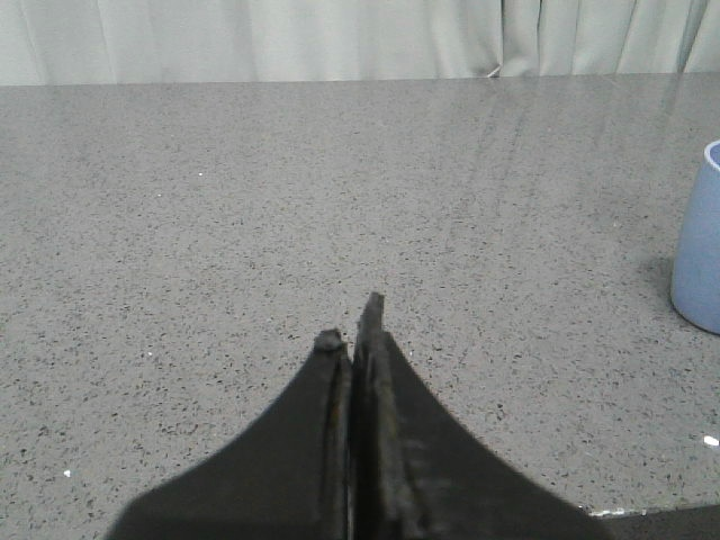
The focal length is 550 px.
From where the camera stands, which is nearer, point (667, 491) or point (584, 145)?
point (667, 491)

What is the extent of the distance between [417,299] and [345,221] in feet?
0.370

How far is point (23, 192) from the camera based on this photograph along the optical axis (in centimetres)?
48.8

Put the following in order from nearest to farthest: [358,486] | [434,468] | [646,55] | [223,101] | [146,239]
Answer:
[434,468]
[358,486]
[146,239]
[223,101]
[646,55]

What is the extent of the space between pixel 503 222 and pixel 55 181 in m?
0.401

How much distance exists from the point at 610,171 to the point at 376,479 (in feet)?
1.749

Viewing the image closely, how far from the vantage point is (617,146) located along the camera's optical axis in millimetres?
592

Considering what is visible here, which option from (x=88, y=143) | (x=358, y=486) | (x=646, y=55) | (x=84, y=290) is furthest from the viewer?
(x=646, y=55)

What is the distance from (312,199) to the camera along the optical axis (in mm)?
486

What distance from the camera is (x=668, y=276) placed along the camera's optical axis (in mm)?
399

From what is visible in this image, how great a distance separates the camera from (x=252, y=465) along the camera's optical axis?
2.66 inches

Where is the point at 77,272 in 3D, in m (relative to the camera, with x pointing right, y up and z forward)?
(-0.201, -0.020, 0.393)

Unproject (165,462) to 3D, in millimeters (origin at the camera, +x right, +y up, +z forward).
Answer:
(-94, -105, 268)

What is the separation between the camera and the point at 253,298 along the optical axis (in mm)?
371

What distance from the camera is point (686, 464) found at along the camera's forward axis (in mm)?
271

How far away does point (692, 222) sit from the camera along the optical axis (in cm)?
33.1

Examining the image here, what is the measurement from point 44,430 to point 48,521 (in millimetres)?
54

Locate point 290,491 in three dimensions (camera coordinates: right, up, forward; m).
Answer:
(-0.008, -0.027, 0.061)

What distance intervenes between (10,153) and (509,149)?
19.93 inches

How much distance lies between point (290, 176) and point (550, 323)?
10.98 inches

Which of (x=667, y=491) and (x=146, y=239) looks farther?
(x=146, y=239)

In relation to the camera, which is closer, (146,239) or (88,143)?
(146,239)

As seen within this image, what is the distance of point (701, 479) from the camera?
0.867 ft
